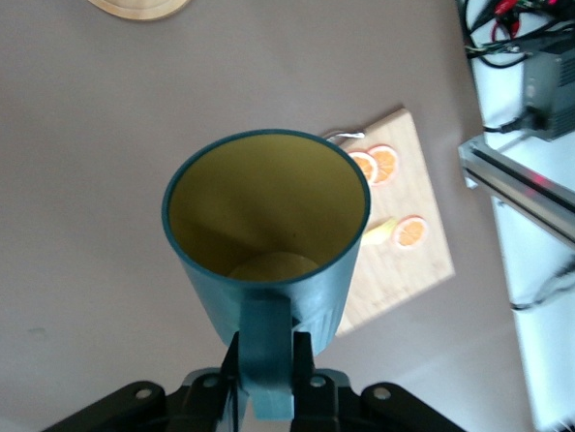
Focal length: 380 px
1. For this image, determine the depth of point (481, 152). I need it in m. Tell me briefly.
The range from the camera to point (481, 152) is 0.520 metres.
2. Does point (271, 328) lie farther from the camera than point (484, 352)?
No.
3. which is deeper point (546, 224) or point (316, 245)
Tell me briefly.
Of the two, point (546, 224) and point (316, 245), the farther is point (546, 224).
